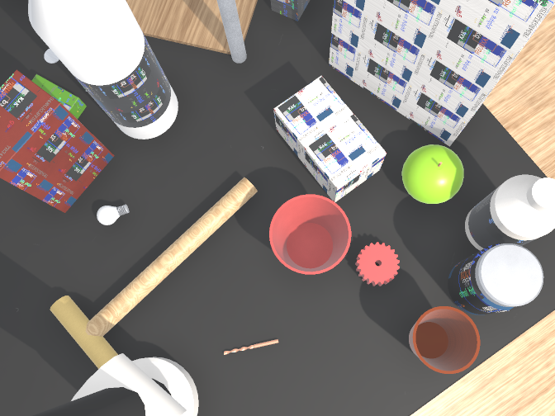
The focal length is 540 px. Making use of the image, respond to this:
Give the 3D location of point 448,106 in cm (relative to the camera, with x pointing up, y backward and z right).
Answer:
(11.4, -61.5, 19.3)

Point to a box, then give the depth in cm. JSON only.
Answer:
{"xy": [329, 139], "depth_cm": 63.3}

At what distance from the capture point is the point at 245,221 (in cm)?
68.3

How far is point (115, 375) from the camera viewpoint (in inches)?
20.52

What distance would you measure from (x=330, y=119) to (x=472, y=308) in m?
0.266

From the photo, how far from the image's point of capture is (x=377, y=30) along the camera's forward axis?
1.911ft

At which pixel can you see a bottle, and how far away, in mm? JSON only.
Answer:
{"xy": [516, 212], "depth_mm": 540}

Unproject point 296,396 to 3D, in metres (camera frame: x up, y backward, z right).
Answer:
(-0.218, -0.629, 0.021)

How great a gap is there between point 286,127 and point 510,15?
0.915 feet

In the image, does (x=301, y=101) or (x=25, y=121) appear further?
(x=301, y=101)

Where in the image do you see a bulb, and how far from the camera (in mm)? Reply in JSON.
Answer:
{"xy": [111, 214], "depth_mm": 672}

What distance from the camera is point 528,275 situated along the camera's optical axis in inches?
21.01

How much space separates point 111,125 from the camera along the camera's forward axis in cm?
72.4

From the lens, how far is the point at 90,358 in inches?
24.87

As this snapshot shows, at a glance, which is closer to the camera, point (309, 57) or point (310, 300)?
point (310, 300)

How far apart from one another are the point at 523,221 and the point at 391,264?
15.6 cm

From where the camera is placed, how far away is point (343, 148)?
2.066 feet

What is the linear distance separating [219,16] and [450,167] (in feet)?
1.231

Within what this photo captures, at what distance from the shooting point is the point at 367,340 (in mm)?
640

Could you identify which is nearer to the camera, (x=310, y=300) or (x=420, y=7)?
(x=420, y=7)
